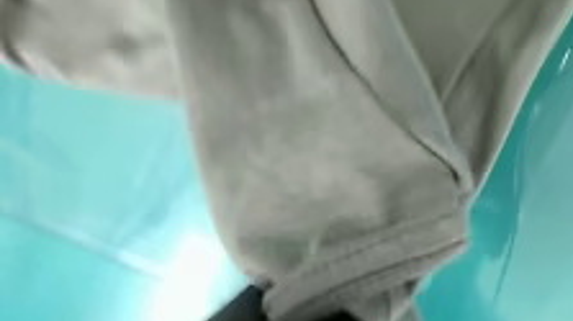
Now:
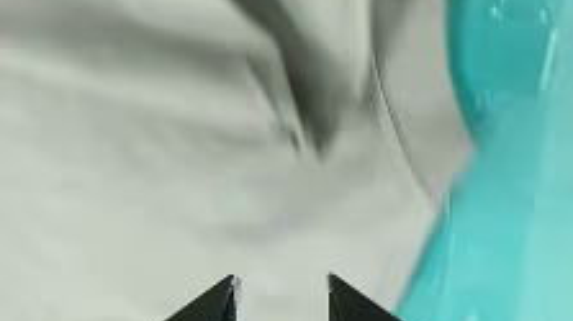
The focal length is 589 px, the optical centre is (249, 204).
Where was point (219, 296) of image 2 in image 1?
on the gripper
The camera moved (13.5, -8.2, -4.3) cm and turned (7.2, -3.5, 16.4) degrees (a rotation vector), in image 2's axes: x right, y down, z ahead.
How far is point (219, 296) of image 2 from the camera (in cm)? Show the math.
Same point in image 1: it moves with the camera, so can't triangulate
Depth ≈ 15.1 cm
